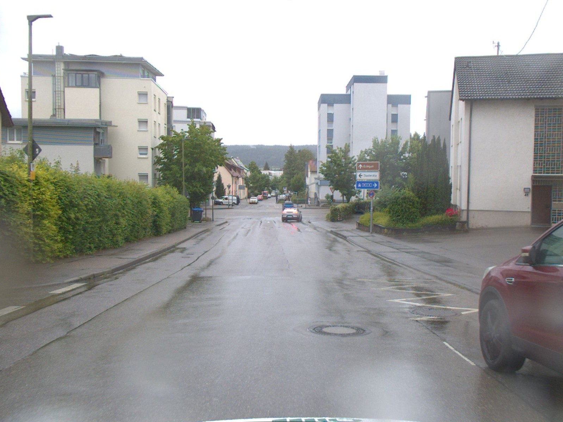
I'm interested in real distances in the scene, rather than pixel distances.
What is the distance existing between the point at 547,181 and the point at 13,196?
87.7 feet

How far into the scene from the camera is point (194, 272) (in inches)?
569

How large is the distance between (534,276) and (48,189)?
13.6 m

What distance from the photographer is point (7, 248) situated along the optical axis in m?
13.5

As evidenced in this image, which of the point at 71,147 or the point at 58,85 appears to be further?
the point at 58,85

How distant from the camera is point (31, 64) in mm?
14654

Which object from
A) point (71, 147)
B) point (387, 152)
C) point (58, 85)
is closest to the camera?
point (71, 147)

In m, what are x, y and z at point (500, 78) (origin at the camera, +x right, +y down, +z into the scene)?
(12.56, -7.22, 32.34)

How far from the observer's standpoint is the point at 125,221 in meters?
22.0

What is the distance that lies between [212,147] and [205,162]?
95.9 inches

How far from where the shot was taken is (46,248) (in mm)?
15387

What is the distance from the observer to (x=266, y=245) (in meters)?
25.0

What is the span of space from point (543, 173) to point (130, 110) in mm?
42309

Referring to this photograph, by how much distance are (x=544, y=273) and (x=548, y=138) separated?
2851 centimetres

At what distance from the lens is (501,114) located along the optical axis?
30.8 metres

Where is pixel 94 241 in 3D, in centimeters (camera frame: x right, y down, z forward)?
(-624, 96, 1905)

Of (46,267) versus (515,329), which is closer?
(515,329)

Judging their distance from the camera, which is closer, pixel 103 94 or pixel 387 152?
pixel 103 94

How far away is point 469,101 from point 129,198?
19083 mm

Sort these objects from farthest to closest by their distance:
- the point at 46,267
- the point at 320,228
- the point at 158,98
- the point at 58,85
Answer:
the point at 158,98 > the point at 58,85 > the point at 320,228 > the point at 46,267

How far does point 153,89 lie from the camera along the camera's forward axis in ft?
197

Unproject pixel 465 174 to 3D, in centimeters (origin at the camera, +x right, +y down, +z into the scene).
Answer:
(1022, -191, 3147)

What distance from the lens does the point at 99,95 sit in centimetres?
5742
